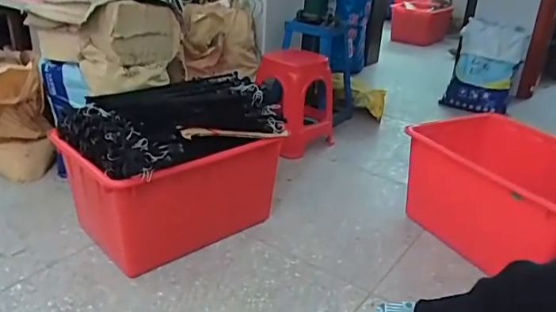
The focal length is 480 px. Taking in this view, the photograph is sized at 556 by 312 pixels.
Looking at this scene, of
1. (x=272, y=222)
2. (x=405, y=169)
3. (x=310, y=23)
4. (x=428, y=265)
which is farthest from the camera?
(x=310, y=23)

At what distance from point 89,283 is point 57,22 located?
984mm

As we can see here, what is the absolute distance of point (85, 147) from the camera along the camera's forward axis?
156.5 cm

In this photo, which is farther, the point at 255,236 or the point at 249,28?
the point at 249,28

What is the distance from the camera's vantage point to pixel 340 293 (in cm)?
161.1

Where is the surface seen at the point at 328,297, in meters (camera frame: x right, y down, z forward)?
(0.165, 0.464, 1.589)

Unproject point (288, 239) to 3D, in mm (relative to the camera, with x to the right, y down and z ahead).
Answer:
(42, 328, 1900)

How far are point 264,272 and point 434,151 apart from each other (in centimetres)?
74.0

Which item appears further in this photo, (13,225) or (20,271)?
(13,225)

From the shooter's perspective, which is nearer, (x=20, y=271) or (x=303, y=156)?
(x=20, y=271)

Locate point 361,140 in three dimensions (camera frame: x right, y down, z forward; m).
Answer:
(0.473, -0.087, 2.738)

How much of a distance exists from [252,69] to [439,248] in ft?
5.099

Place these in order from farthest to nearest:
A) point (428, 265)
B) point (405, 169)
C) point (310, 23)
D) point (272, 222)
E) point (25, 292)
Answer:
point (310, 23), point (405, 169), point (272, 222), point (428, 265), point (25, 292)

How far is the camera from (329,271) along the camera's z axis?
173.3 centimetres

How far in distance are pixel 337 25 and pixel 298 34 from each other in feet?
0.676

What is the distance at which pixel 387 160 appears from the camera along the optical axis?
2516 millimetres

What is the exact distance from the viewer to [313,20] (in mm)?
2822

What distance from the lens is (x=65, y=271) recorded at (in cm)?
165.8

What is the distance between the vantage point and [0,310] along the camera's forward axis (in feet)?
4.828

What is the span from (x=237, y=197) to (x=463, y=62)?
1.651 metres

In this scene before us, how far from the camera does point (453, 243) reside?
5.864 ft

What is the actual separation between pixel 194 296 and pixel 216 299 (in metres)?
0.078

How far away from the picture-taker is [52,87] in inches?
79.96
